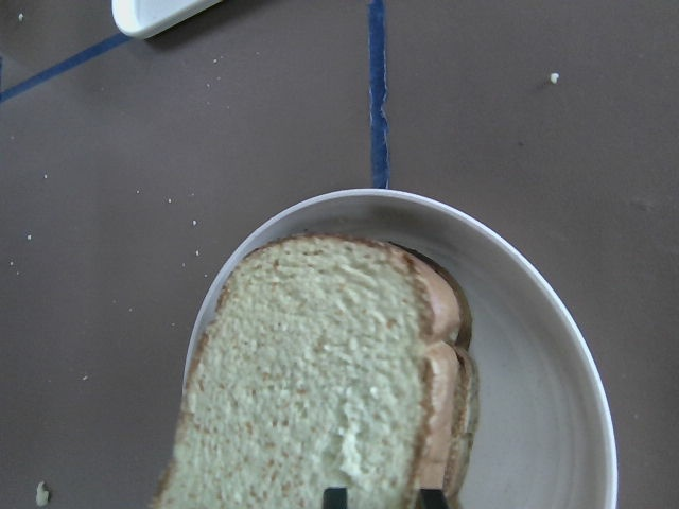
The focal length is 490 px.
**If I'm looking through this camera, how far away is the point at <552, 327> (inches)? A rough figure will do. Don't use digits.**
Seven inches

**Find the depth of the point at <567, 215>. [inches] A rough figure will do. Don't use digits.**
Eight inches

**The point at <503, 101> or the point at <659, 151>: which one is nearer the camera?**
The point at <659, 151>

